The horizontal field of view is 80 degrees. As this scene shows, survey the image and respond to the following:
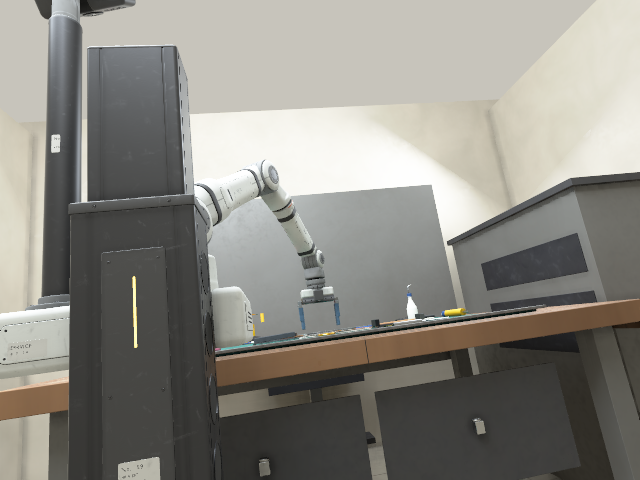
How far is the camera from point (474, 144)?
301.0 cm

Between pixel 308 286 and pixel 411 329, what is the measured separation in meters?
0.379

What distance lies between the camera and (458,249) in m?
2.330

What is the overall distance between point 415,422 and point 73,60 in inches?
43.20

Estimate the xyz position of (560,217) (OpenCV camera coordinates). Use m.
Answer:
(0.960, -0.090, 1.517)

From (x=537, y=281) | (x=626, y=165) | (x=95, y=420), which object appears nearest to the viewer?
(x=95, y=420)

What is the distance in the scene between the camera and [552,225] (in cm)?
156.2

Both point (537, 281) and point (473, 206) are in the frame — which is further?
point (473, 206)

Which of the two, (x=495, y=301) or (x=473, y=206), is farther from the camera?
(x=473, y=206)

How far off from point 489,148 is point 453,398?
251.1 cm

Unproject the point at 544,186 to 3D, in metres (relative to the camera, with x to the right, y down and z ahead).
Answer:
(1.521, -0.362, 2.575)

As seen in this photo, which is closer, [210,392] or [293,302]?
[210,392]

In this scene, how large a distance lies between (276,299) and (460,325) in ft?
4.107

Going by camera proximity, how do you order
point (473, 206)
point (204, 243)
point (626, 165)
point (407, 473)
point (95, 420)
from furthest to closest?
point (473, 206) → point (626, 165) → point (407, 473) → point (204, 243) → point (95, 420)

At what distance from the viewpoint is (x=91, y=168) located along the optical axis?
536 mm

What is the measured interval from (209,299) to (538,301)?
1591 mm

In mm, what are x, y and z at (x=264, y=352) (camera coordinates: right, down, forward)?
(-142, 289, 975)

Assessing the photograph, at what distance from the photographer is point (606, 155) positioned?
6.892 feet

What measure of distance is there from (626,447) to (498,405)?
38.3 centimetres

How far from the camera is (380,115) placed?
2.965m

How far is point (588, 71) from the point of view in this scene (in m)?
2.158

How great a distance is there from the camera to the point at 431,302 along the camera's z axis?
2198mm

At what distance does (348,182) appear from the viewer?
2798 millimetres
